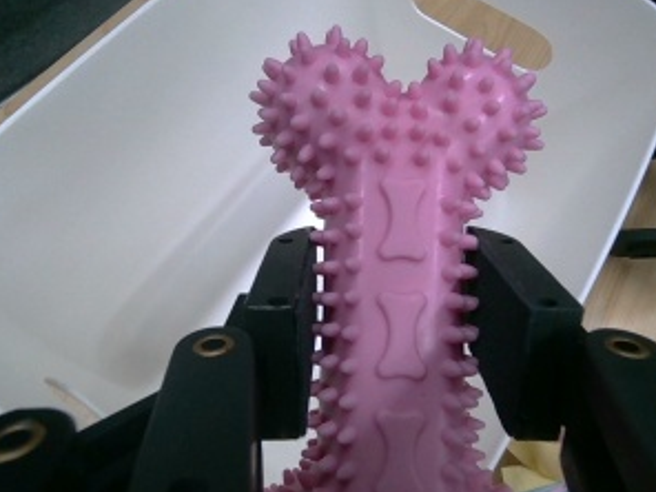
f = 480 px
Q1. I'd like to know how much farther the slot handle near (x=477, y=16) is than the white bin near (x=96, y=196) from where the camera is. [millimeters] Tell me briefly.
A1. My estimate is 164 millimeters.

Q2. Measure the straight-line distance from the slot handle near (x=477, y=16) to the white bin near (x=96, y=196). [millimeters] Tell me briefly.
A2. Roughly 321 millimeters.

Q3. What is the distance between the camera and the pink spiked rubber bone near (x=402, y=249)? [millimeters] Tell me briefly.
A3. Around 84 millimeters.

